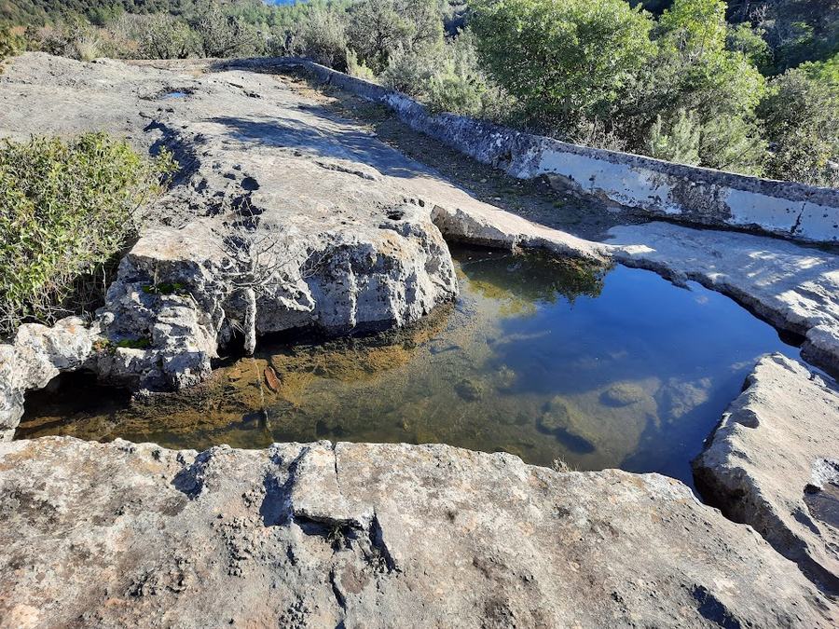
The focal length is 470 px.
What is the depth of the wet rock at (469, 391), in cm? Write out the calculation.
Edges: (455, 390), (484, 390)
Real span ≈ 30.3 cm
Span in pixels = 484 - 455 = 29 px
Distance from the camera = focal length · real span / span in pixels = 470 · 30.3 / 29 = 491.1 cm
